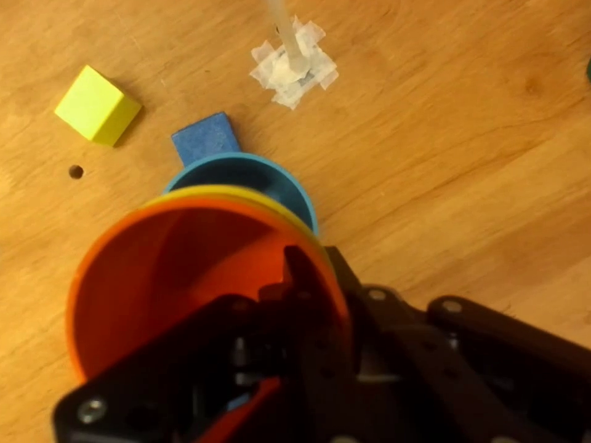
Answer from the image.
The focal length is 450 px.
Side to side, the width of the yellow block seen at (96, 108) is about thirty-nine millimetres.
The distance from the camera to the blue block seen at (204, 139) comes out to two hundred fifty-seven millimetres.
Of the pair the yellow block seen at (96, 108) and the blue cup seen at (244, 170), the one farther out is the yellow block.
